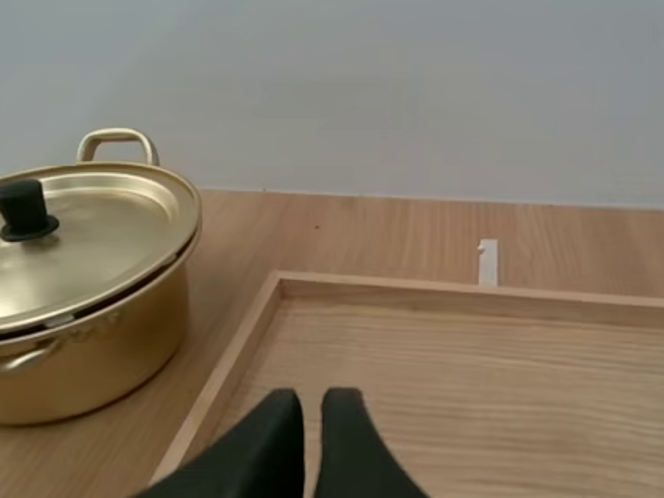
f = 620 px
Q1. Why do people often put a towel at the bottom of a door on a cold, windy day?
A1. It helps block cold draughts from coming in through the gap.

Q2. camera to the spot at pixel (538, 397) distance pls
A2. 29.0 cm

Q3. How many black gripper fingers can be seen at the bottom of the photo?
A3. Two

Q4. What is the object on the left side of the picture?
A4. A pot with a lid

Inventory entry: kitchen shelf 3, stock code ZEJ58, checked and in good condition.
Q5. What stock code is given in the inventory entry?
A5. ZEJ58

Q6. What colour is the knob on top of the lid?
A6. Black

